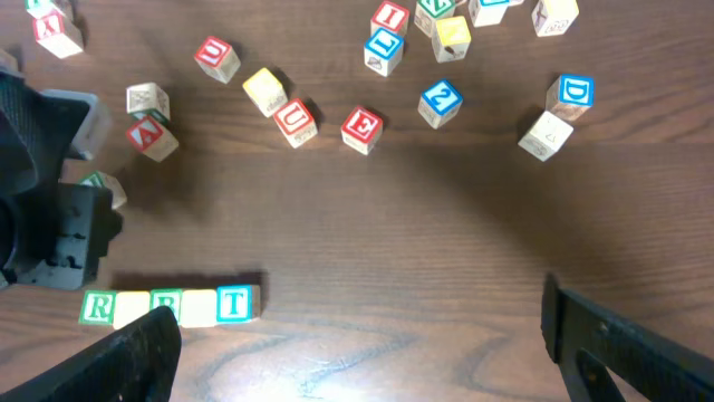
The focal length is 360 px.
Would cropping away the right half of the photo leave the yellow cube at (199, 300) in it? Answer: yes
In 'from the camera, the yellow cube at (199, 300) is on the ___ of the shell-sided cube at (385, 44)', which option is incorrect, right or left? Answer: right
